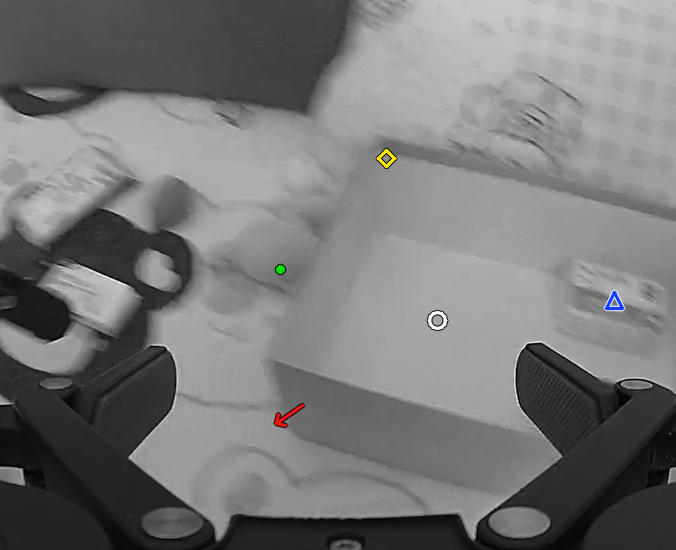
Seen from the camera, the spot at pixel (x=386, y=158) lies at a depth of 447mm.
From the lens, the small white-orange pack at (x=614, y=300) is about 428mm away.
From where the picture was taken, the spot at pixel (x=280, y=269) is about 472mm away.
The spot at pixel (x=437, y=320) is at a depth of 465mm.
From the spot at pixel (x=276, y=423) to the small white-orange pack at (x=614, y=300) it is 274mm.
